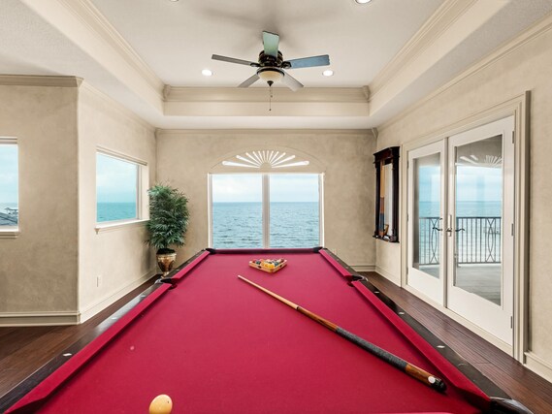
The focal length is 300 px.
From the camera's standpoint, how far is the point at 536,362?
83.6 inches

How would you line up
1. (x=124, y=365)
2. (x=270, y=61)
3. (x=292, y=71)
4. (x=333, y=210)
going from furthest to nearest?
(x=333, y=210) > (x=292, y=71) > (x=270, y=61) > (x=124, y=365)

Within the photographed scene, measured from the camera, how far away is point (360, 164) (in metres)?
5.12

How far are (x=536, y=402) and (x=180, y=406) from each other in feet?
7.34

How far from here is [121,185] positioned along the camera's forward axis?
4324 mm

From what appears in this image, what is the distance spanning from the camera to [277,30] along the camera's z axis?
278cm

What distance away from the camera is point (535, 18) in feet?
6.63

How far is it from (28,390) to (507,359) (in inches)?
118

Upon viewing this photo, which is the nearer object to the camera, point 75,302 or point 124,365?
point 124,365

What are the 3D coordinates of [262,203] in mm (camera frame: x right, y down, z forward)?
(-240, -69, 5261)

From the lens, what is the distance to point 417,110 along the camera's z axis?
3.79 meters

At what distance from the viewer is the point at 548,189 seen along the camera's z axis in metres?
2.08

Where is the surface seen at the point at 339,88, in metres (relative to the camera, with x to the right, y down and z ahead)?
(0.91, -1.71, 4.26)

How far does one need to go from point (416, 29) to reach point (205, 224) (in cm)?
395

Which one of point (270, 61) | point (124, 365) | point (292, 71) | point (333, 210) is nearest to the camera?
point (124, 365)

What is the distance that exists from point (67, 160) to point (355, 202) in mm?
4116

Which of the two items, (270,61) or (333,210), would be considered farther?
(333,210)

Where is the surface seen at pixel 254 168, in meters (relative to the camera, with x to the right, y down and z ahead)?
(-0.37, -0.67, 5.12)

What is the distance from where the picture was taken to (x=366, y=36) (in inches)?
113

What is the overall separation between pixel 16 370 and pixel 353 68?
4.32 m

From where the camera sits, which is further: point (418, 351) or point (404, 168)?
point (404, 168)

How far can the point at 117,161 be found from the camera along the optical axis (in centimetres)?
418

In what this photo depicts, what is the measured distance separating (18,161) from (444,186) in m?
4.52
